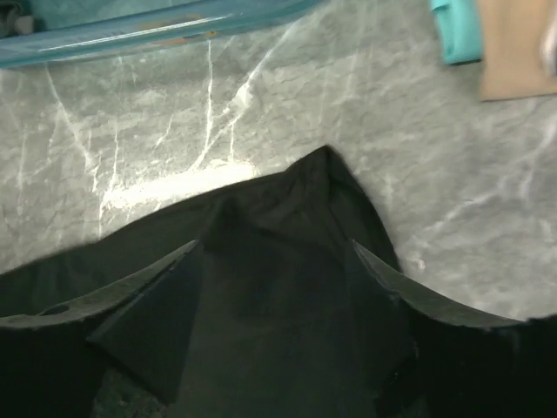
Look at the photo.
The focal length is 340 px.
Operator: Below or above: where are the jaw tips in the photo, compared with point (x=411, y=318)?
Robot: above
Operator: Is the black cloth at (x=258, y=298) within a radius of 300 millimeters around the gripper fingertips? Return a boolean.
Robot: true
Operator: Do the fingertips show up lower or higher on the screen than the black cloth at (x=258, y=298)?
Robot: higher
